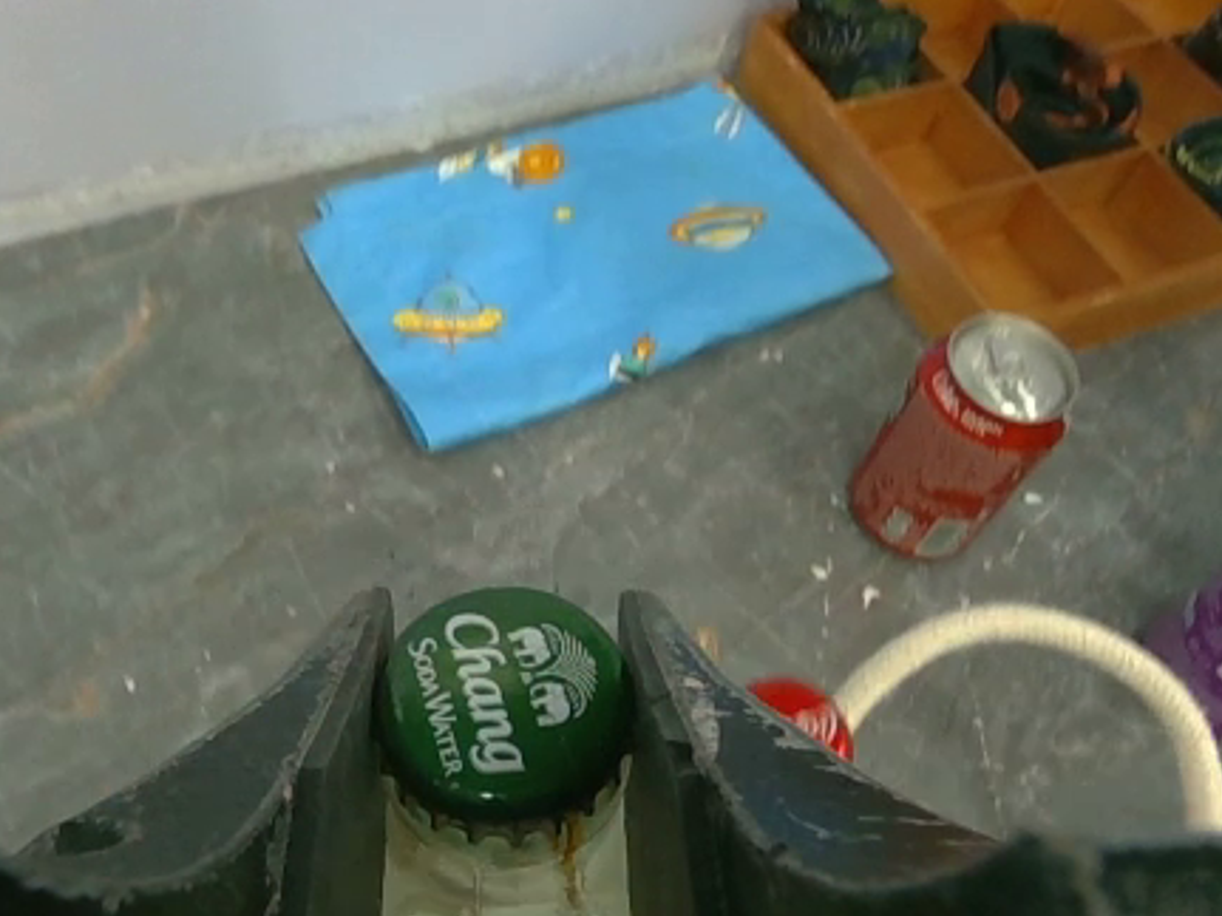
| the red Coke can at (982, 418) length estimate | 118 millimeters |
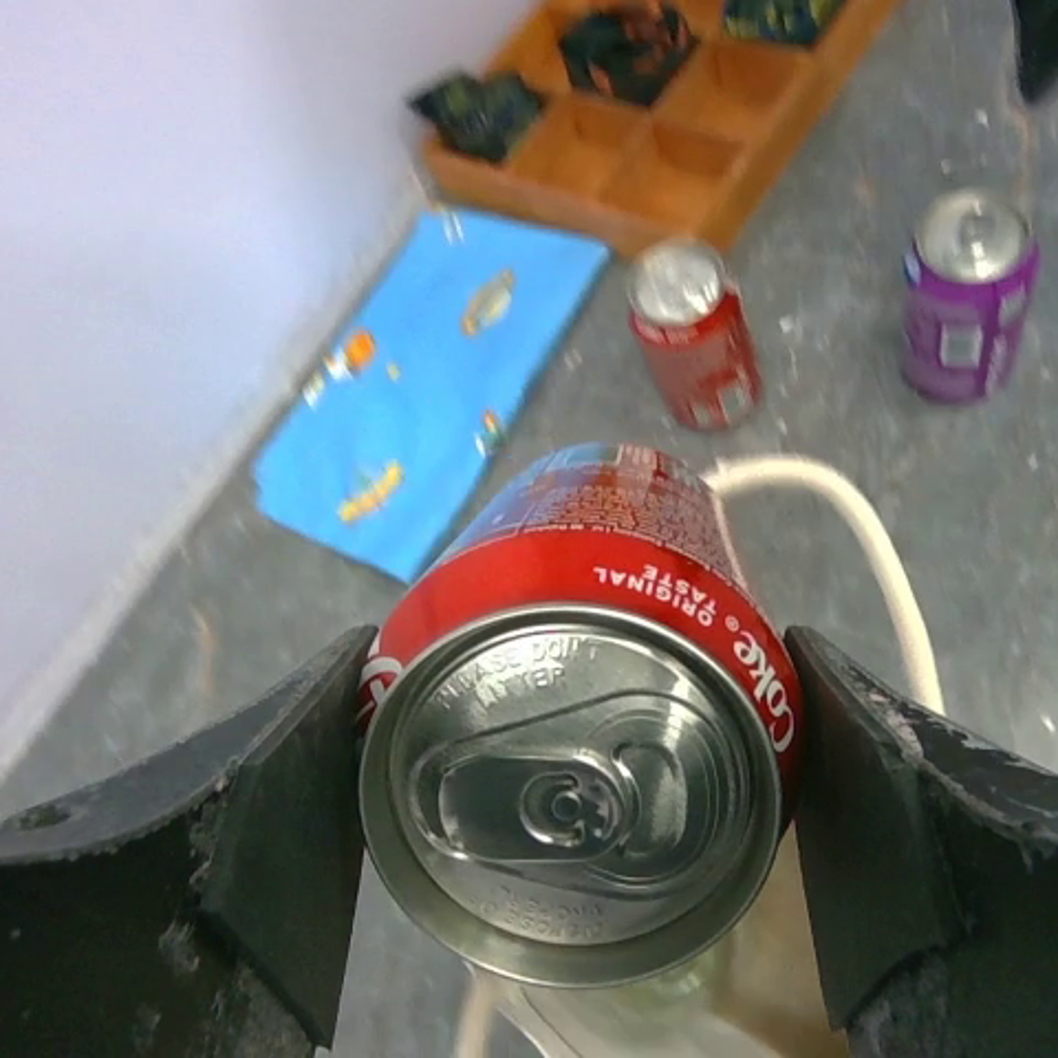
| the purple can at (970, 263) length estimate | 119 millimeters |
